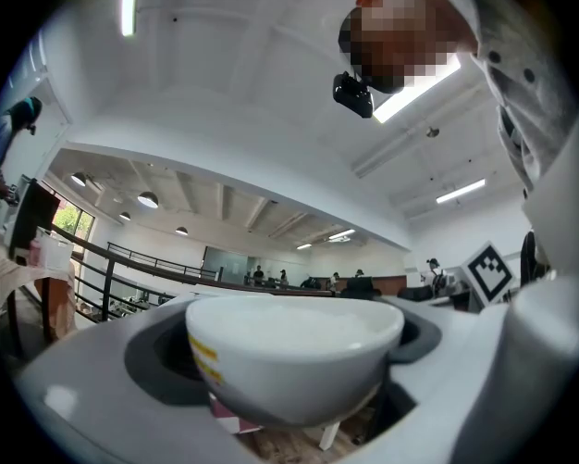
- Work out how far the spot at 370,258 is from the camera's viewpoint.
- 5.04 metres
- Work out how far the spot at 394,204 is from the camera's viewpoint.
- 3.50 metres
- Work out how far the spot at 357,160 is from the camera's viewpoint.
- 2.74 metres
